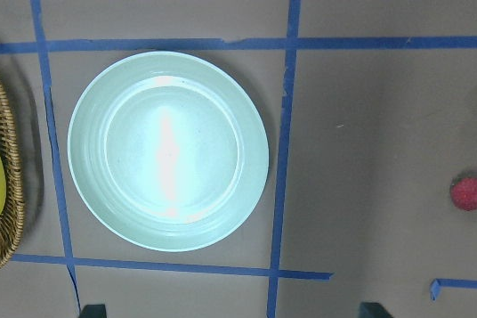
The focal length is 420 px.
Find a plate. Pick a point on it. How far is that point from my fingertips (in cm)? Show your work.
Where the fingertips would meet: pixel (230, 313), depth: about 15.9 cm
Plate: pixel (169, 150), depth: about 41.7 cm
Forward = object depth - fingertip depth = 41.7 - 15.9 = 25.8 cm
Right of the fingertips: about -4.3 cm
Down from the fingertips: about -10.0 cm
Straight-line distance = sqrt(forward^2 + right^2 + down^2) = sqrt(25.8^2 + (-4.3)^2 + (-10.0)^2) = 28.0 cm
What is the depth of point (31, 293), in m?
0.515
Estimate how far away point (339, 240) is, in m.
0.436
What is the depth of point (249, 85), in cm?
39.1
